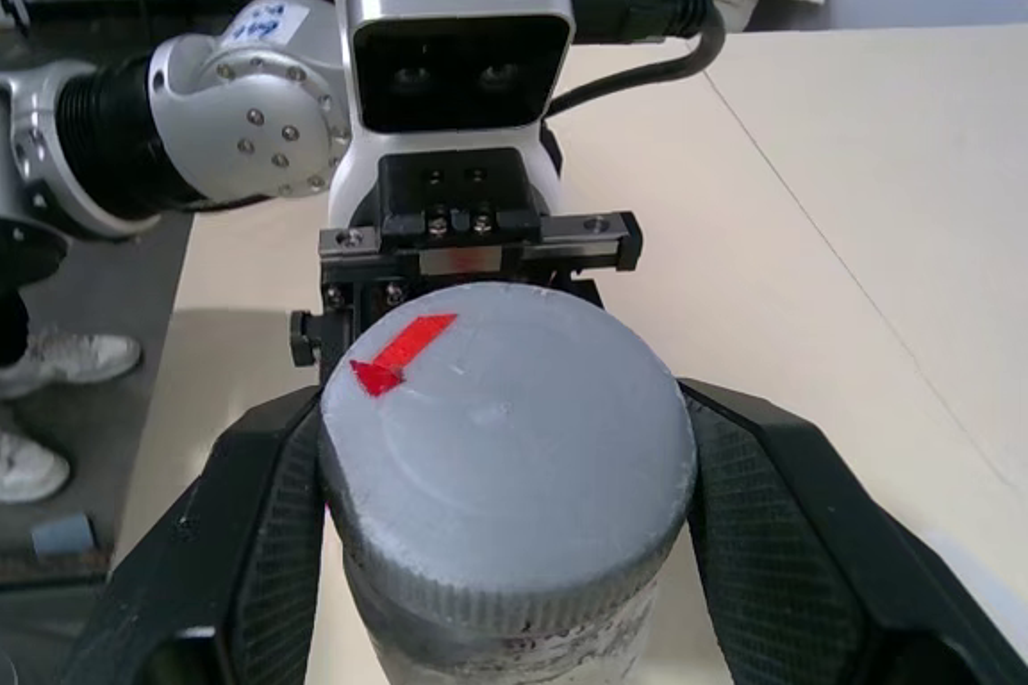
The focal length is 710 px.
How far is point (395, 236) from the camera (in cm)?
15.0
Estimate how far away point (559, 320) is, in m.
0.099
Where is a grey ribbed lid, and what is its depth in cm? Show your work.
Position in the image: (511, 489)
Endpoints: (323, 458), (693, 458)
Span in pixels = 693 − 323 = 370 px
Physical span ≈ 4.5 cm
Depth = focal length × physical span / span in pixels = 710 × 4.5 / 370 = 8.6 cm
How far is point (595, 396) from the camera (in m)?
0.090
